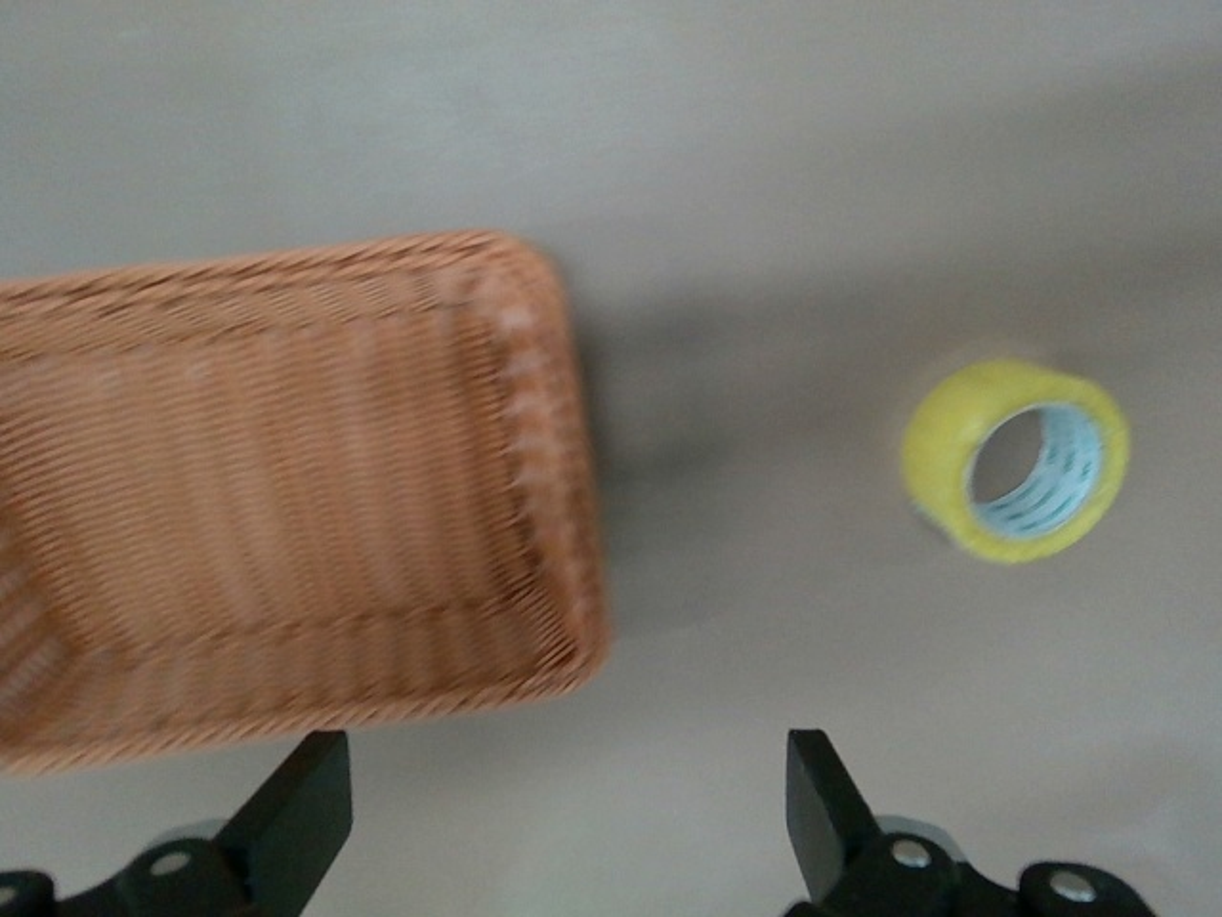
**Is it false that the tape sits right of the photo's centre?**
no

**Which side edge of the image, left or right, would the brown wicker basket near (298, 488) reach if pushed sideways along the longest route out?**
right

